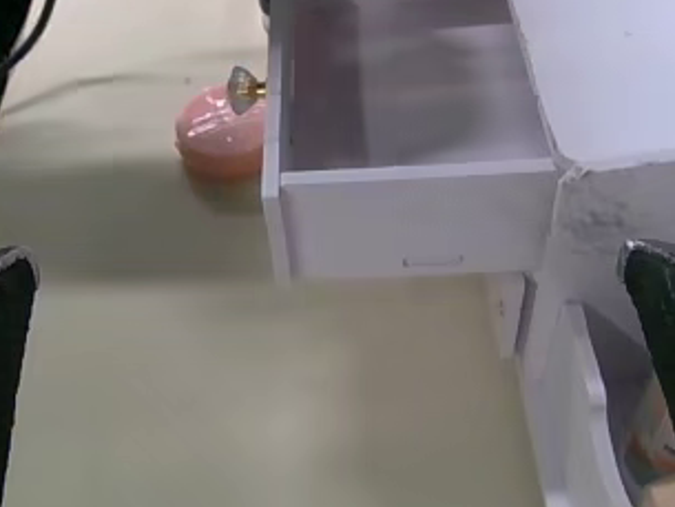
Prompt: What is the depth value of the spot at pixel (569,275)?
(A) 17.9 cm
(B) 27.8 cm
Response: B

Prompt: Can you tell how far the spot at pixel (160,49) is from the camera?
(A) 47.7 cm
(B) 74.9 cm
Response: A

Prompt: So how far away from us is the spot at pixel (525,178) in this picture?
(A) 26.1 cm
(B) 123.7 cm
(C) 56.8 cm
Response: A

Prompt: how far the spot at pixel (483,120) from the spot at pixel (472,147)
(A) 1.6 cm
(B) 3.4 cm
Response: A

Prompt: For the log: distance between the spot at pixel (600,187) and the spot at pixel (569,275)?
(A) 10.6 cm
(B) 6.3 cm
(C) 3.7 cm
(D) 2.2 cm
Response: C

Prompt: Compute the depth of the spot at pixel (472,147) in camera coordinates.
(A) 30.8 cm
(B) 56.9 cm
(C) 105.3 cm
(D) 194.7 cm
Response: A

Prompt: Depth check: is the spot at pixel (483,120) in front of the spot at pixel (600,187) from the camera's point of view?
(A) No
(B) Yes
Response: A

